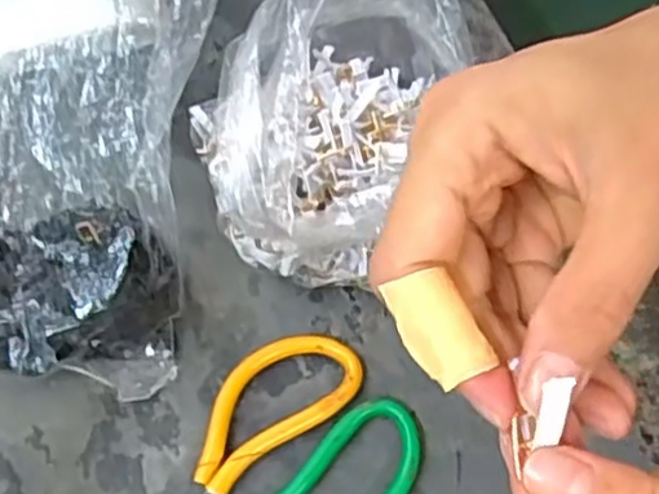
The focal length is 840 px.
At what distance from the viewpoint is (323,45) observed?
0.459m

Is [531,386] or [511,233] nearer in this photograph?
[531,386]

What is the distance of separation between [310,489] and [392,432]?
2.01 inches

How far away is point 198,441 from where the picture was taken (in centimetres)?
43.0

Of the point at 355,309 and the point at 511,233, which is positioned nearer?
the point at 511,233

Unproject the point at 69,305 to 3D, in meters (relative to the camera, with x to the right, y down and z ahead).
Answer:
(-0.124, 0.029, 0.401)

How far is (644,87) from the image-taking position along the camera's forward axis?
19.4 cm

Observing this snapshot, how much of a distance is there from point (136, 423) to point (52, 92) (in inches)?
6.65

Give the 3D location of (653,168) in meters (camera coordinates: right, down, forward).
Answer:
(0.071, -0.017, 0.185)

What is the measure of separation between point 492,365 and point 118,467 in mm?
295

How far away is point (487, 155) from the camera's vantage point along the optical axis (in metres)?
0.196

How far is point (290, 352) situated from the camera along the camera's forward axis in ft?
1.444

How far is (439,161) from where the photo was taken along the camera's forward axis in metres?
0.195

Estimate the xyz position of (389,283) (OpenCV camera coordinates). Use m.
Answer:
(0.014, 0.009, 0.191)

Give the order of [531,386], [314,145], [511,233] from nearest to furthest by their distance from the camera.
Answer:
[531,386] → [511,233] → [314,145]

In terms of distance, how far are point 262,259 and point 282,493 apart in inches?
4.73

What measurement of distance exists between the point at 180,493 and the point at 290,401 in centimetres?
7.4

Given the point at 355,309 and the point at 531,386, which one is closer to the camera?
the point at 531,386

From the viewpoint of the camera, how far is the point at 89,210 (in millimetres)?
401

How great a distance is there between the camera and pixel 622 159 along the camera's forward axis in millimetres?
188

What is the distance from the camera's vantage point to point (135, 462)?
42.8 centimetres

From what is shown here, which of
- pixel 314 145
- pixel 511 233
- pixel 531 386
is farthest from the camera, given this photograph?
pixel 314 145

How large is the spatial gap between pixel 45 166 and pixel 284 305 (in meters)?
0.140
